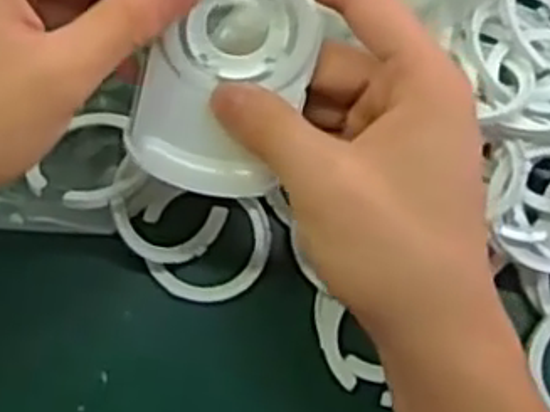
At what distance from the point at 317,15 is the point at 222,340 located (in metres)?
0.140

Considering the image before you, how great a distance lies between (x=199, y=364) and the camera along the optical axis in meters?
0.392

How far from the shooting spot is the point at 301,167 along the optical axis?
12.27 inches

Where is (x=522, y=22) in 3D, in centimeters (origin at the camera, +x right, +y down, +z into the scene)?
(10.3, -7.8, 42.4)

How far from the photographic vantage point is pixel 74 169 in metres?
0.388

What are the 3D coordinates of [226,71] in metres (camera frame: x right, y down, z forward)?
(-0.017, -0.046, 0.335)

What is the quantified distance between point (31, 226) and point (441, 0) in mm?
189

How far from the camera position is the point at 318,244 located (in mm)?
311

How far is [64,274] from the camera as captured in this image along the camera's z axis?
15.13 inches

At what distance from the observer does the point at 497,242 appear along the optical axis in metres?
0.399

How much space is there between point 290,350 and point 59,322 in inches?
3.58

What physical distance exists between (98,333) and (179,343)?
3.2 centimetres

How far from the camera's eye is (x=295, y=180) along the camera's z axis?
31.2 cm

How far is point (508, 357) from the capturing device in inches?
12.57

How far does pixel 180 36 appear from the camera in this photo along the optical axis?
329mm

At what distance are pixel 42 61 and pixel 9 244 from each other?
0.115 meters

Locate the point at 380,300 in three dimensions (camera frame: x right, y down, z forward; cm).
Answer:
(3.2, 2.8, 31.1)
